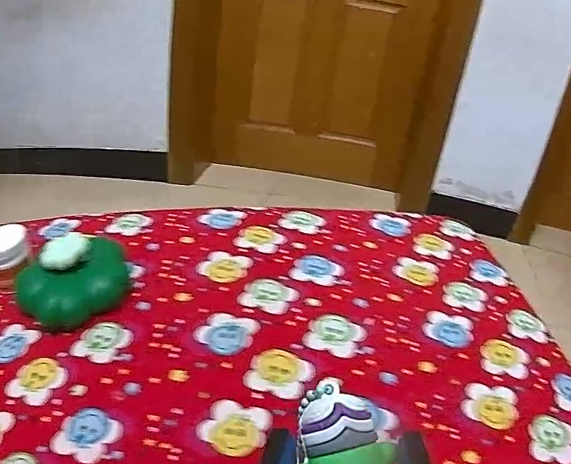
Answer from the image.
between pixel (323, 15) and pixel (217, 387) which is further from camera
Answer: Probably pixel (323, 15).
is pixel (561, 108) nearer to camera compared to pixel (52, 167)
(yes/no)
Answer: yes
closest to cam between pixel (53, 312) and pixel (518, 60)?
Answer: The closer one is pixel (53, 312).
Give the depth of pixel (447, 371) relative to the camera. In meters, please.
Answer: I'd say 0.27 m.
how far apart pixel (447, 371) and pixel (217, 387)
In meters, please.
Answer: They're about 0.15 m apart.
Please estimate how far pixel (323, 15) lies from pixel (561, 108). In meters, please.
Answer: approx 0.89 m
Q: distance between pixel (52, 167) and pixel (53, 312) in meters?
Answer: I'd say 1.76 m.
